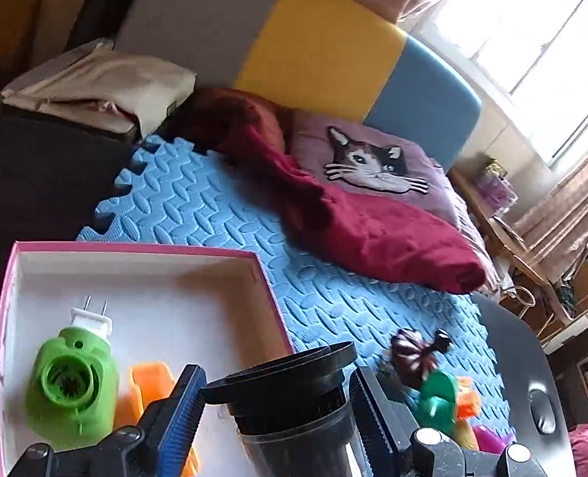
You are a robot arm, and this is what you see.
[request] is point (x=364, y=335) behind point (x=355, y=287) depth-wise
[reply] no
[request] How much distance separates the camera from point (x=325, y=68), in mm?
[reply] 808 millimeters from the camera.
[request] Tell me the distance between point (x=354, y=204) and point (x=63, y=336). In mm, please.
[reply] My estimate is 397 millimeters.
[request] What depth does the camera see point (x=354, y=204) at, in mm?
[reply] Looks like 457 millimeters.
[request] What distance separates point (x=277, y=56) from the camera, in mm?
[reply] Approximately 777 millimeters.
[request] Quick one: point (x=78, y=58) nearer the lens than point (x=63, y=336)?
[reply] no
